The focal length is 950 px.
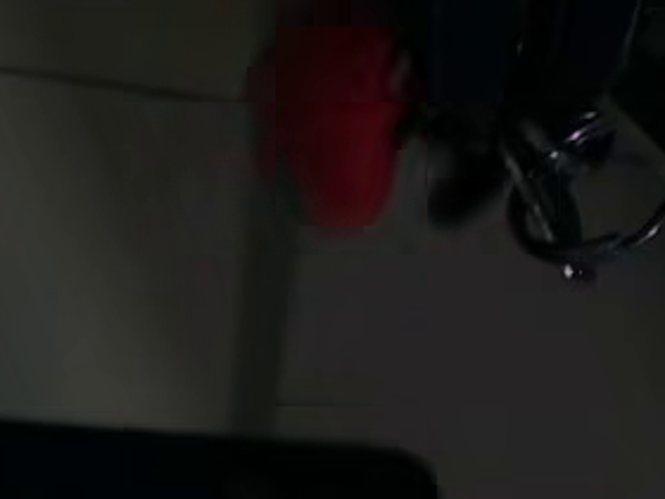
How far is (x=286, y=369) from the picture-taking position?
0.70 m

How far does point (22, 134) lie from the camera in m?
0.67

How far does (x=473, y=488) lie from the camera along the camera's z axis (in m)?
0.71

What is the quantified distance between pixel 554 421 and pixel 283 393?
0.21m

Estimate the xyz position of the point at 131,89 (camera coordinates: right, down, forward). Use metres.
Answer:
(-0.140, -0.113, 0.672)

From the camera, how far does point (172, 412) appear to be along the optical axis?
0.70m

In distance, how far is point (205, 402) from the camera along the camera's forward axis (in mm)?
700

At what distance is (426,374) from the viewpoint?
70.1cm

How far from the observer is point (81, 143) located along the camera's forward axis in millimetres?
676

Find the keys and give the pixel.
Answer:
(559,210)

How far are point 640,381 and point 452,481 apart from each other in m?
0.17

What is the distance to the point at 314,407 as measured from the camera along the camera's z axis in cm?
70.3

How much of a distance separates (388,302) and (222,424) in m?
0.15

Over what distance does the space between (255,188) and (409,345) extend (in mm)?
162

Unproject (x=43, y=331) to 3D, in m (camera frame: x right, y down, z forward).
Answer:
(-0.204, 0.058, 0.690)
